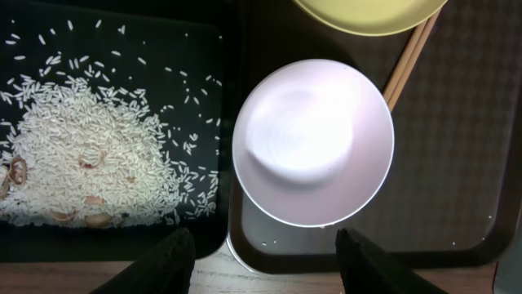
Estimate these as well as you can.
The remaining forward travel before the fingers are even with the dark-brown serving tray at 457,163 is 159 millimetres.
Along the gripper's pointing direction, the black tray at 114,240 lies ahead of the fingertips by 81 millimetres.
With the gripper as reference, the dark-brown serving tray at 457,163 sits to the right.
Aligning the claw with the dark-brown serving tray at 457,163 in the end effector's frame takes 195 millimetres to the right and 58 millimetres down.
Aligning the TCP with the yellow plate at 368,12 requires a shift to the right.
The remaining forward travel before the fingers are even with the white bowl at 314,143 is 139 millimetres.
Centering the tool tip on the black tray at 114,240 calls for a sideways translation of 115 millimetres to the left.
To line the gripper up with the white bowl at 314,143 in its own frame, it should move 45 millimetres to the right and 26 millimetres down.
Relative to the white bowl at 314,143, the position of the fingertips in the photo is lower.
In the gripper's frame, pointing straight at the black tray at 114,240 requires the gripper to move down.
